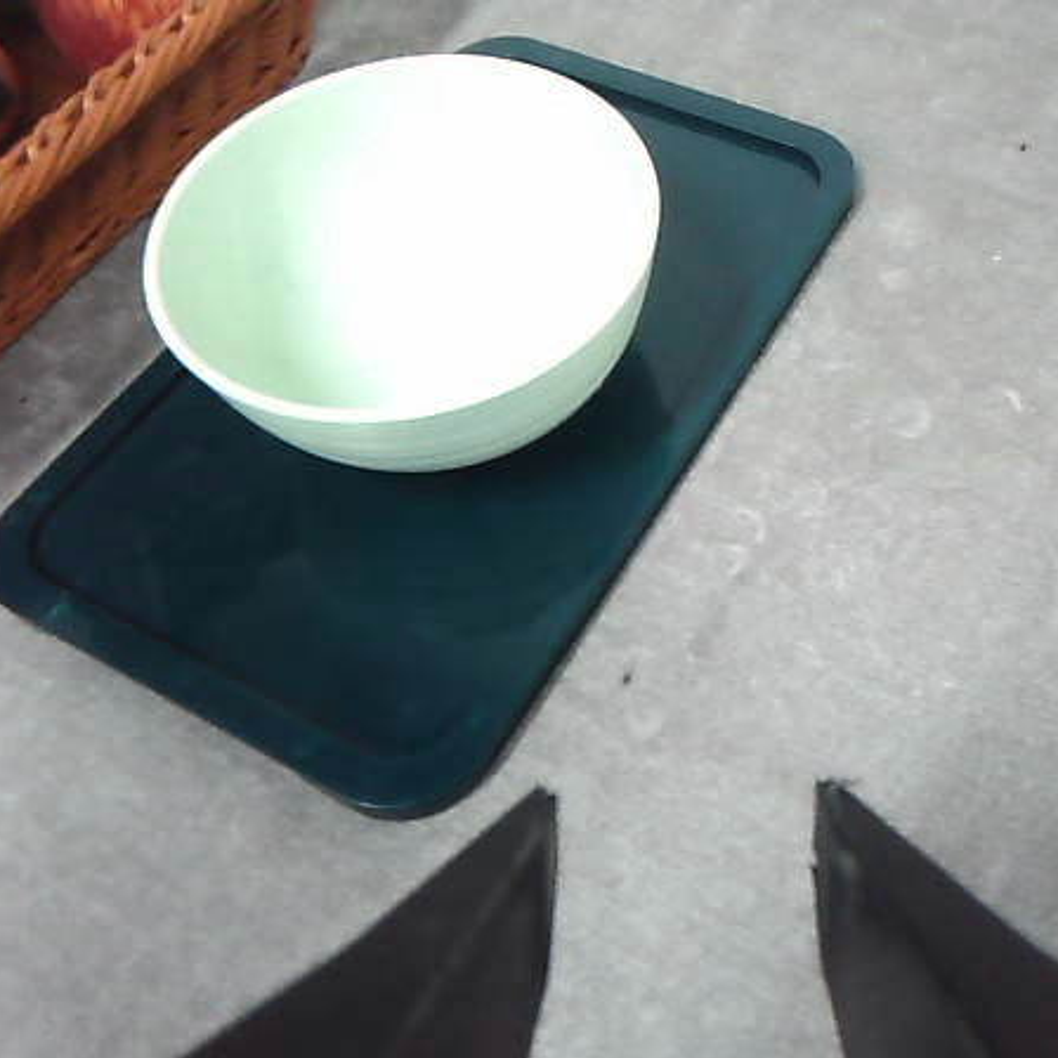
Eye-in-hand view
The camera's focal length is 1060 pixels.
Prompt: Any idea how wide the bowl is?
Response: 12.4 cm

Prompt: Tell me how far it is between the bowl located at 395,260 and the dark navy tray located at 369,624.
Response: 11.6 cm

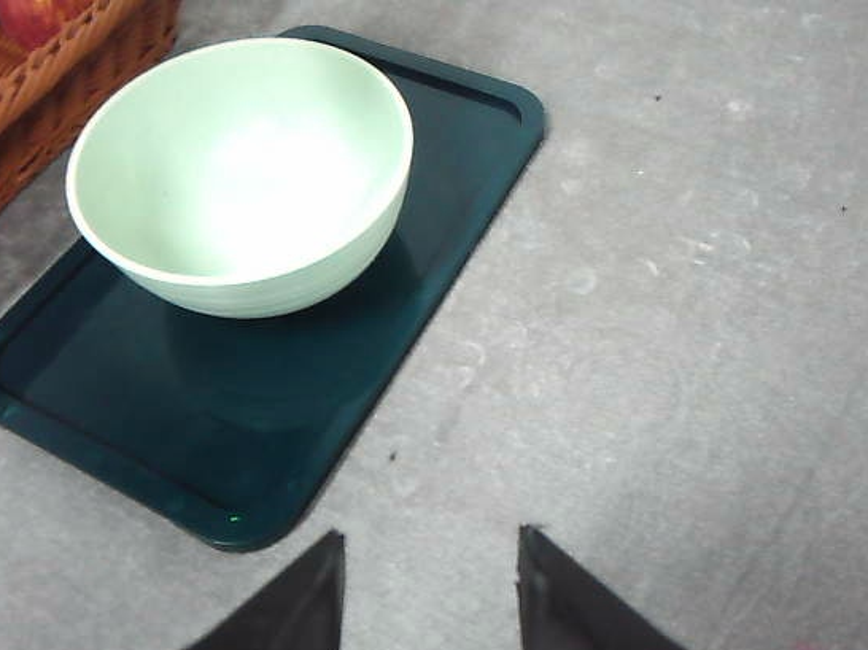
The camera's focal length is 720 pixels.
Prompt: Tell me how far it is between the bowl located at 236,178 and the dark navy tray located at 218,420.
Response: 11.4 cm

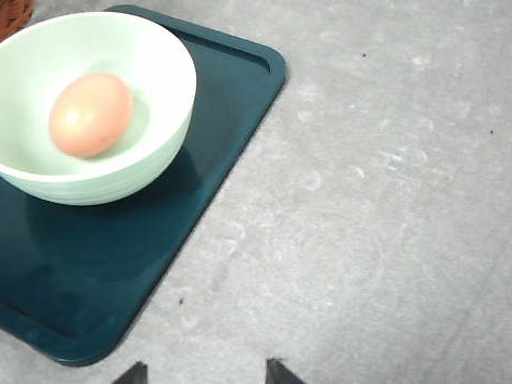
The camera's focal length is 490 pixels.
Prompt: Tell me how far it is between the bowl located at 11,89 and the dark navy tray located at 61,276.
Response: 11.8 cm

